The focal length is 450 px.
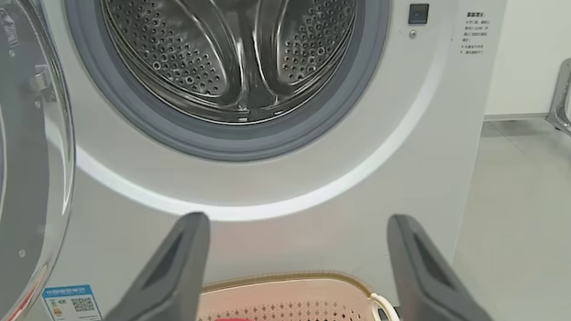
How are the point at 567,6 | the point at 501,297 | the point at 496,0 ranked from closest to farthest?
the point at 496,0
the point at 501,297
the point at 567,6

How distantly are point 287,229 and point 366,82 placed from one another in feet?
0.661

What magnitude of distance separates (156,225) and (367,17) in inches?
12.93

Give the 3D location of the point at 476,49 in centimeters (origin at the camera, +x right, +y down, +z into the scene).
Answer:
(19.9, -11.5, 46.0)

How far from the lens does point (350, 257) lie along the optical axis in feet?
1.932

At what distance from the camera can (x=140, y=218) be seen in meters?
0.527

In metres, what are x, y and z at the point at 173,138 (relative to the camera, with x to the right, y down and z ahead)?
(-0.122, -0.024, 0.504)

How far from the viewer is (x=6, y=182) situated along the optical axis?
1.114 ft

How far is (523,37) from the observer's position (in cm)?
105.2

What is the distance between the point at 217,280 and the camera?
0.581 m

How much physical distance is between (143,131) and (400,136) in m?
0.285

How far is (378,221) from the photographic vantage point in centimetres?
56.0

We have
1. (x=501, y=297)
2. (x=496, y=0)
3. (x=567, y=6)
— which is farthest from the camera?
(x=567, y=6)

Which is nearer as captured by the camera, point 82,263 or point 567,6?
point 82,263

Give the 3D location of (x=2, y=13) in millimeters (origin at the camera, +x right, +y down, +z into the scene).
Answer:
(-179, -93, 289)

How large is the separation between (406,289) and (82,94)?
0.455 meters

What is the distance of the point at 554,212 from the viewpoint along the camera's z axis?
89.4 cm

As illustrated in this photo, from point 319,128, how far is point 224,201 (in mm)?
145

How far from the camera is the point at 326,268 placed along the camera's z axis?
59.1 centimetres

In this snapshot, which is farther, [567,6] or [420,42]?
[567,6]

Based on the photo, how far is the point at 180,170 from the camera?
524 mm

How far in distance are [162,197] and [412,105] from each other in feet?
1.002

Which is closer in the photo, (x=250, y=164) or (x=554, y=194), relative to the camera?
(x=250, y=164)
